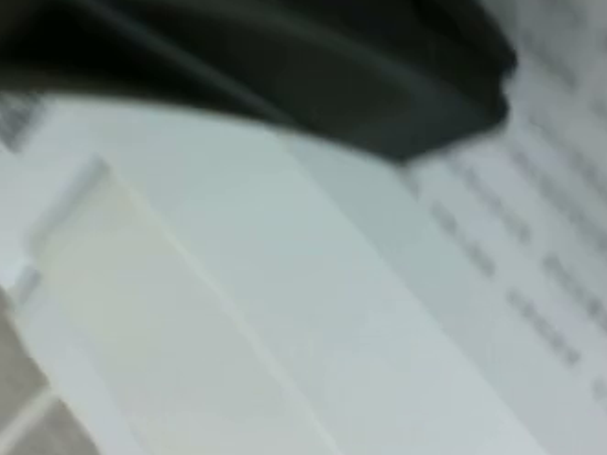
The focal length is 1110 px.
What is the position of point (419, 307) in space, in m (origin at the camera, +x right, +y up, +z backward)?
(0.019, -0.013, -0.182)

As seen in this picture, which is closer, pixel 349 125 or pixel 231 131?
pixel 349 125

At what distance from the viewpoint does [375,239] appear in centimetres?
18.5

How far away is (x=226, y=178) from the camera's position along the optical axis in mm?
201

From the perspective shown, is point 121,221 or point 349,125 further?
point 121,221

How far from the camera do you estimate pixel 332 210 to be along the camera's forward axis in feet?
0.62

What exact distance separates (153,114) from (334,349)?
5.7 centimetres

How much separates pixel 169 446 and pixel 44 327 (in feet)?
0.13

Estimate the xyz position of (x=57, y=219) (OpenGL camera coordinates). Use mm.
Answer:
(-50, 2, -223)

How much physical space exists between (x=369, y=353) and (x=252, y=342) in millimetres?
24

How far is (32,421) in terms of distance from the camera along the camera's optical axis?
231mm

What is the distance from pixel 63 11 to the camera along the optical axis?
5.14 inches

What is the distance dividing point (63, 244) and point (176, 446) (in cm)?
4.7

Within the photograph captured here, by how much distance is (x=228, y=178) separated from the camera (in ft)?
0.66

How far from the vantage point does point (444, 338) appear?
17.9cm

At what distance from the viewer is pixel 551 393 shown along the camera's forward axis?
0.559ft

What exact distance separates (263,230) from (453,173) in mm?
38

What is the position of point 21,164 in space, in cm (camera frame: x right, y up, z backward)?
(-5.9, 1.3, -22.7)

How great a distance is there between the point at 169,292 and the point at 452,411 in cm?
6.0

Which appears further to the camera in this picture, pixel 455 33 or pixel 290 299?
pixel 290 299

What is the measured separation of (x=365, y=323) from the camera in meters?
0.19
